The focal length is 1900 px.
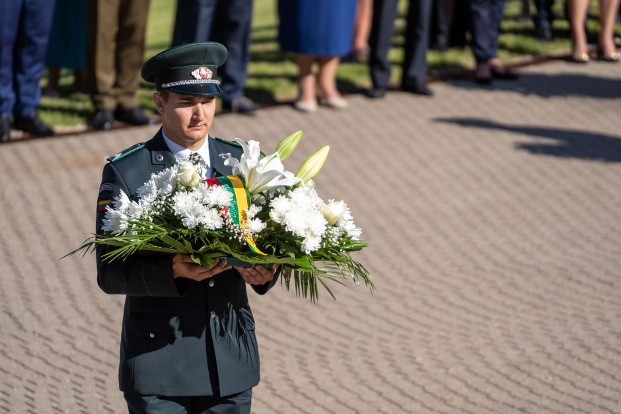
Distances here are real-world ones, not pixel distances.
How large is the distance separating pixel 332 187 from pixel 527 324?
13.6ft

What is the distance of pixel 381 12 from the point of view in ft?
61.7

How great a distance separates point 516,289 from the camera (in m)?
12.2

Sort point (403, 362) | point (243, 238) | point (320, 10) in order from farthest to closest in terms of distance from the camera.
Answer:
point (320, 10) > point (403, 362) > point (243, 238)

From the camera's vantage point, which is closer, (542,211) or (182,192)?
(182,192)

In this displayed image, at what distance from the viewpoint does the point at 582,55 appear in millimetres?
22172

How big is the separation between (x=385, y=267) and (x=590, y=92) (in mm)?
8131

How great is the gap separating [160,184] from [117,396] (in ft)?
13.0

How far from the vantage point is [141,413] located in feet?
20.7

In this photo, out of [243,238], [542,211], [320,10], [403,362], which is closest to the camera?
[243,238]

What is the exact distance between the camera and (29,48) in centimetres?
1580

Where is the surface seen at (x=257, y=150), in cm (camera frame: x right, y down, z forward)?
(-17, -18, 605)

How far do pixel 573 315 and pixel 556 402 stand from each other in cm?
205

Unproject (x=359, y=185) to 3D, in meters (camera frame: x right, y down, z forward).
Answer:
(0.40, -0.18, 15.37)

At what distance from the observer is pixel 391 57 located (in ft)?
73.9

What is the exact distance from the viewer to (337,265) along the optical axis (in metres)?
6.02

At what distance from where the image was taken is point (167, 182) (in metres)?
5.84

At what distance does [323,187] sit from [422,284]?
9.65 ft

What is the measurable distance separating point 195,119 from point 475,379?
169 inches

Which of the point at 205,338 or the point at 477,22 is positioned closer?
the point at 205,338

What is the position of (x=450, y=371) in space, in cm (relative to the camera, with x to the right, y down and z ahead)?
(76, 89, 1028)

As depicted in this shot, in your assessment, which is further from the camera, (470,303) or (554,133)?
(554,133)

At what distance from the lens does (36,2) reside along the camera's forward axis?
15500mm
